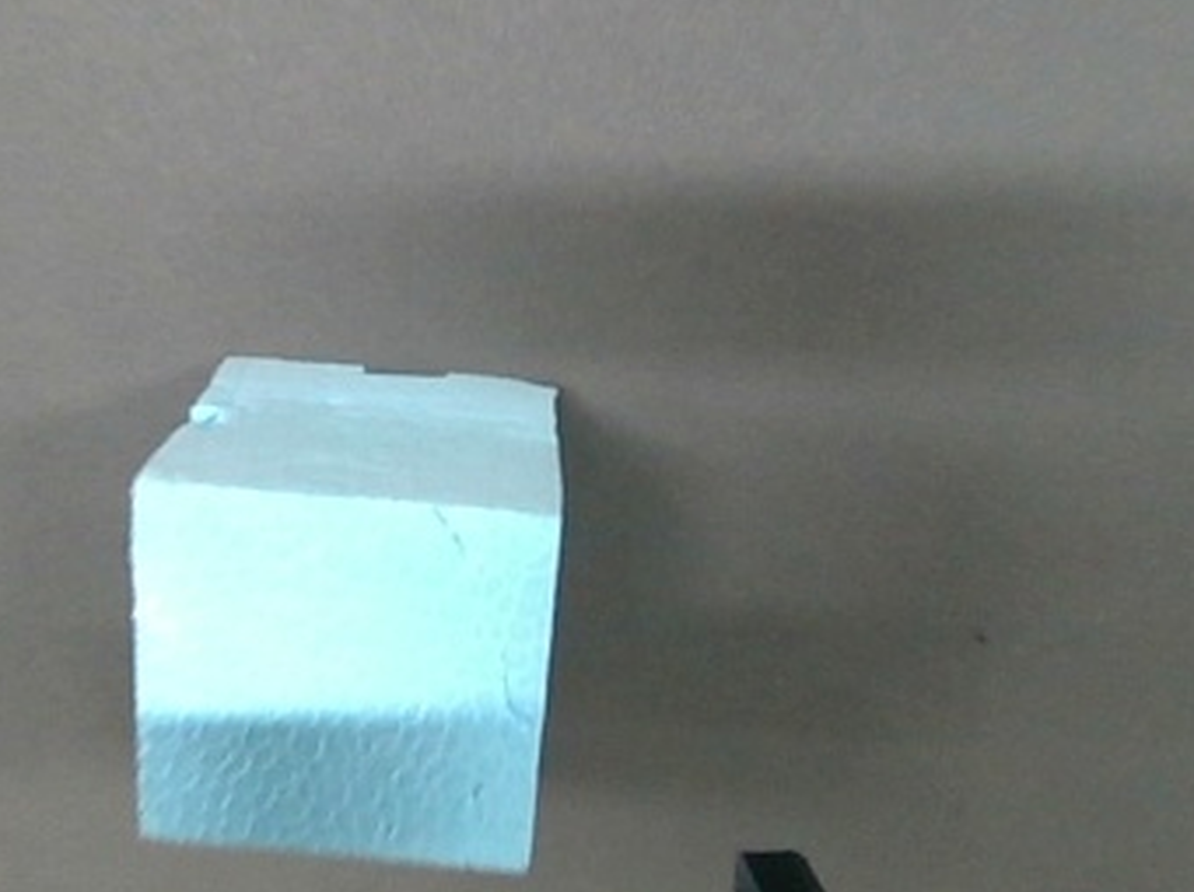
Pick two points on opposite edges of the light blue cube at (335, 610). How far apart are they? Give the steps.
Actual span: about 5.6 cm
Edges: (135, 593), (550, 629)
Span in the image = sqrt((550 - 135)^2 + (629 - 593)^2) = 417 px
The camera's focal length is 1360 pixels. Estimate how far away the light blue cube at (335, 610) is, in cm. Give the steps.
Depth = focal length * actual span / span in the image = 1360 * 5.6 / 417 = 18.3 cm
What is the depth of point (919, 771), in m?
0.26
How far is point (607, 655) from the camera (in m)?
0.25
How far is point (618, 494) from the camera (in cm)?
24.4
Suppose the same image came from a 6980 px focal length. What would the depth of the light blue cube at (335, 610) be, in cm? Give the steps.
Depth = focal length * actual span / span in the image = 6980 * 5.6 / 417 = 93.7 cm
